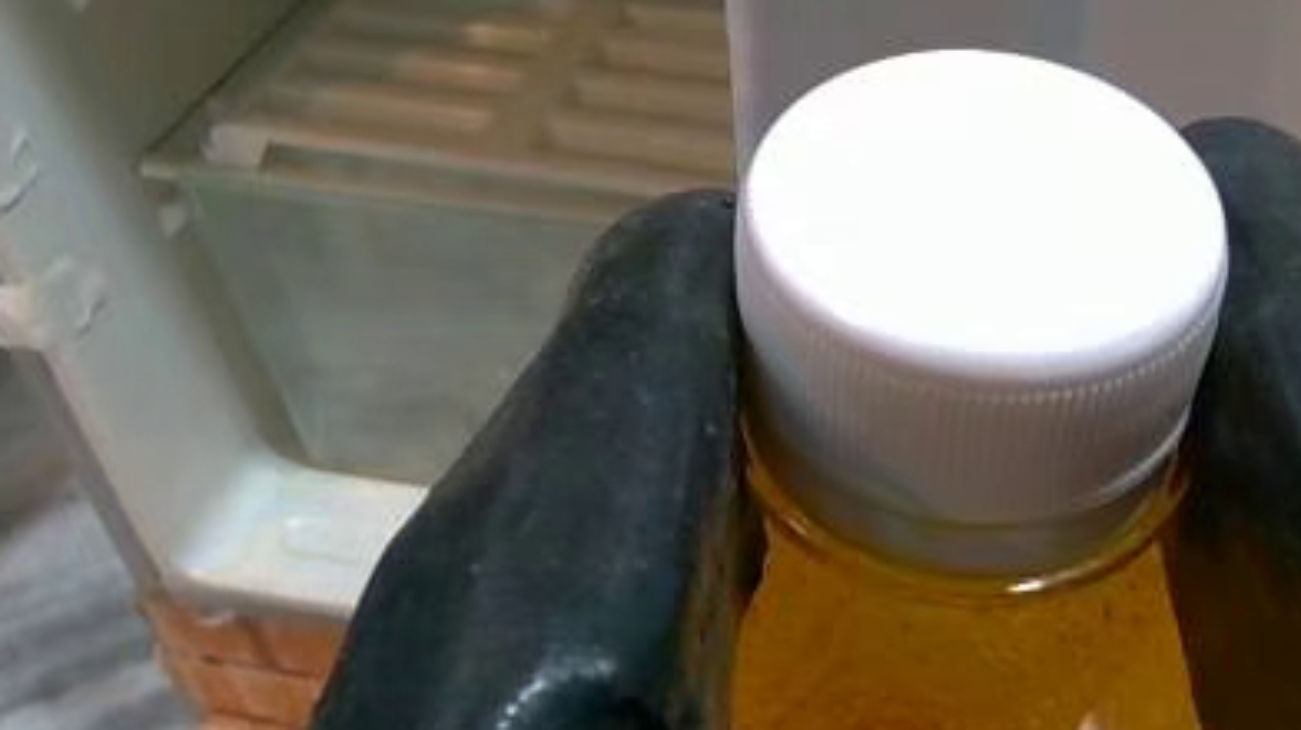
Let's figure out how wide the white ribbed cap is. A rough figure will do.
0.03 meters
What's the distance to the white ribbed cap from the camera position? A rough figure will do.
0.07 meters
